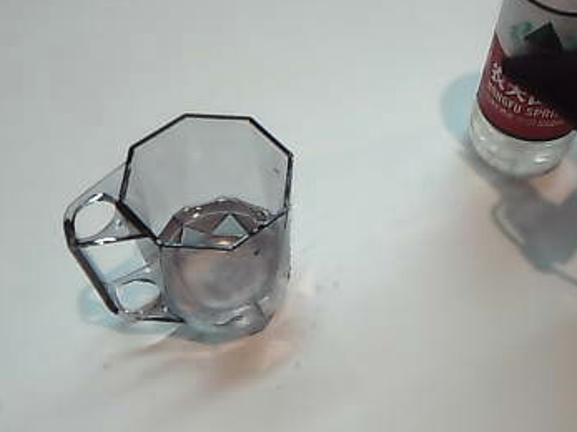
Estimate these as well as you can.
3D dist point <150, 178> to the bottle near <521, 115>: 210 millimetres
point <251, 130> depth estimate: 365 millimetres
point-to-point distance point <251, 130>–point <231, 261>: 68 millimetres
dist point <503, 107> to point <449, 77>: 97 millimetres
